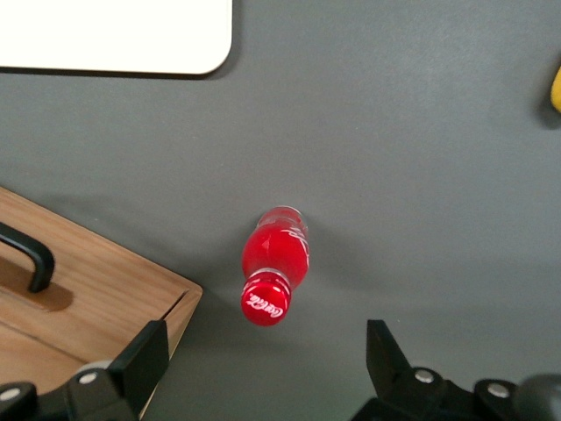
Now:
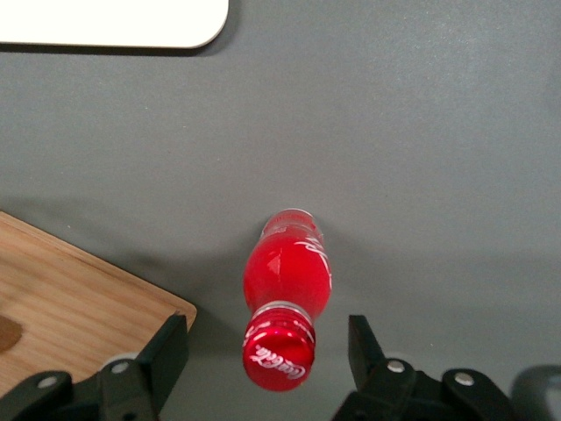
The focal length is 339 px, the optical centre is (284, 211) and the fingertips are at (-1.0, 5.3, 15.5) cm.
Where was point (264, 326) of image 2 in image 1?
[255, 281]
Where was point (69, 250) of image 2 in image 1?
[96, 238]
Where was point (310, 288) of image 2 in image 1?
[291, 263]
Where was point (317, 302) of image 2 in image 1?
[296, 274]
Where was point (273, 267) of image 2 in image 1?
[264, 247]
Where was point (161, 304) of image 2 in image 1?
[174, 284]
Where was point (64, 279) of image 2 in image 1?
[97, 261]
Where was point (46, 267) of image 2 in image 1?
[81, 251]
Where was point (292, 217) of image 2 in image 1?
[281, 212]
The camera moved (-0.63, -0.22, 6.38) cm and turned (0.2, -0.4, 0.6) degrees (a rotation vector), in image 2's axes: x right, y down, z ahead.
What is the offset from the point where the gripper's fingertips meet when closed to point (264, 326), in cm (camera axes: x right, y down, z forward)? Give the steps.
Match in image 1: (255, 281)
Lens distortion: small
Without the rotation = (255, 281) rotated by (-0.2, 0.4, -0.6) degrees = (258, 282)
Shift in y = 282 - 326 = -44 px
Pixels from centre = 282 - 211 = 71 px
Depth = (focal length * move down - pixels from centre * move ahead) / shift = (339 * (-0.22) - 71 * 6.38) / (-44) = (-74.58 - 452.98) / (-44) = -527.56 / (-44) = 12.0 cm
Right of the camera = (x - centre x) * depth / focal length = (264 - 284) * 12.0 / 339 = -0.7 cm
Down from the camera = (y - centre y) * depth / focal length = (326 - 211) * 12.0 / 339 = 4.1 cm
Offset = (right, down, depth) - fingertips = (-0.7, 4.1, 12.0) - (-1.0, 5.3, 15.5) = (0.3, -1.2, -3.5) cm
Would the fingertips close on that exact spot? maybe
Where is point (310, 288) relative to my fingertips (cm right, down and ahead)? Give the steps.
Match in image 1: (291, 263)
Lens distortion: small
Without the rotation = (291, 263) rotated by (-0.2, 0.4, -0.6) degrees = (294, 264)
Shift in y = 264 - 288 = -24 px
Pixels from centre = 264 - 211 = 53 px
Depth = (focal length * move down - pixels from centre * move ahead) / shift = (339 * (-0.22) - 53 * 6.38) / (-24) = (-74.58 - 338.14) / (-24) = -412.72 / (-24) = 17.2 cm
Right of the camera = (x - centre x) * depth / focal length = (310 - 284) * 17.2 / 339 = 1.3 cm
Down from the camera = (y - centre y) * depth / focal length = (288 - 211) * 17.2 / 339 = 3.9 cm
Offset = (right, down, depth) - fingertips = (1.3, 3.9, 17.2) - (-1.0, 5.3, 15.5) = (2.3, -1.4, 1.7) cm
Would the fingertips close on that exact spot? no
